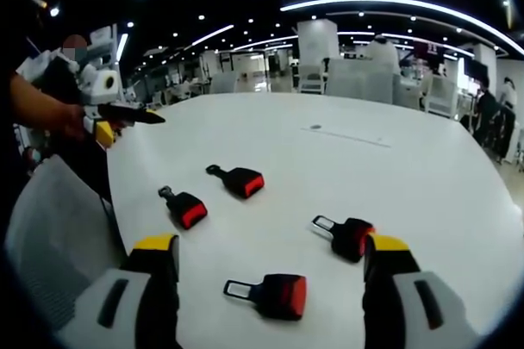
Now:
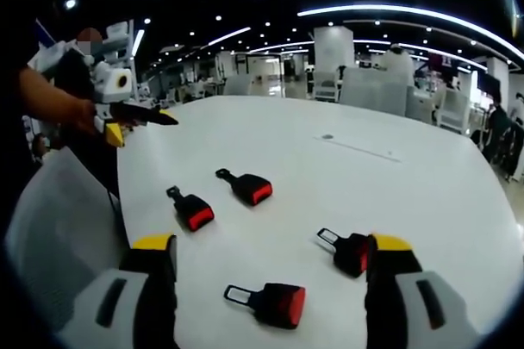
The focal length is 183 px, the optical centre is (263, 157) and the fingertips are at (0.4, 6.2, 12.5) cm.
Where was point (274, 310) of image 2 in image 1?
[276, 302]
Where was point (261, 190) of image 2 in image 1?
[253, 183]
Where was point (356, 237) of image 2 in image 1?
[352, 222]
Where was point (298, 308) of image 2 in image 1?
[300, 299]
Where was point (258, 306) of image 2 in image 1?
[260, 299]
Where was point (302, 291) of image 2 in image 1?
[302, 281]
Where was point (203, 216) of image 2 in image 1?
[196, 213]
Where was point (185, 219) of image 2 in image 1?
[178, 217]
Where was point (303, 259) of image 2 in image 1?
[300, 248]
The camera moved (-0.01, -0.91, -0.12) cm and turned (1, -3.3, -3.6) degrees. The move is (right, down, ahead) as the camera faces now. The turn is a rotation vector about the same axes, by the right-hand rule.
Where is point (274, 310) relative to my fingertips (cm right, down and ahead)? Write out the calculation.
Same point in image 1: (276, 302)
Lens distortion: too large to triangulate
Depth: about 13.3 cm
Right of the camera: about 1.1 cm
Down from the camera: about 15.0 cm
Offset = (right, down, depth) - fingertips = (1.1, 15.0, 13.3) - (0.4, 6.2, 12.5) = (0.7, 8.8, 0.8) cm
Between the fingers? no
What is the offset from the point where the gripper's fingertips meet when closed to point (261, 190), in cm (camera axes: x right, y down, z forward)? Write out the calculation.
Same point in image 1: (253, 183)
Lens distortion: small
Without the rotation = (253, 183) rotated by (-1, 3.3, 3.6) degrees = (262, 186)
Disparity in y = 186 - 190 = -4 px, too small to triangulate
Depth: about 31.3 cm
Right of the camera = (x - centre x) * depth / focal length = (261 - 263) * 31.3 / 183 = -0.3 cm
Down from the camera = (y - centre y) * depth / focal length = (190 - 157) * 31.3 / 183 = 5.6 cm
Offset = (right, down, depth) - fingertips = (-0.3, 5.6, 31.3) - (0.4, 6.2, 12.5) = (-0.7, -0.6, 18.8) cm
Between the fingers? no
